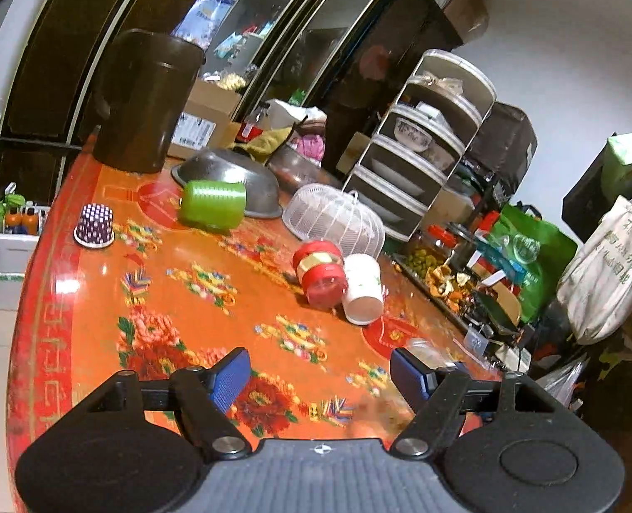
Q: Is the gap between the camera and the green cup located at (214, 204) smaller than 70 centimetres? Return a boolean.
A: true
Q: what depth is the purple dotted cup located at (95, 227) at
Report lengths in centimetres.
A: 25.3 centimetres
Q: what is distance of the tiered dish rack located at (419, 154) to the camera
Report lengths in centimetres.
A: 71.6 centimetres
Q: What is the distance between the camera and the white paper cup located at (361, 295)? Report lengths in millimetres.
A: 381 millimetres
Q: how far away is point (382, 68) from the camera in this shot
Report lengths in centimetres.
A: 130.8 centimetres
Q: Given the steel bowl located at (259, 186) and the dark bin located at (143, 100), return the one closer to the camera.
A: the dark bin
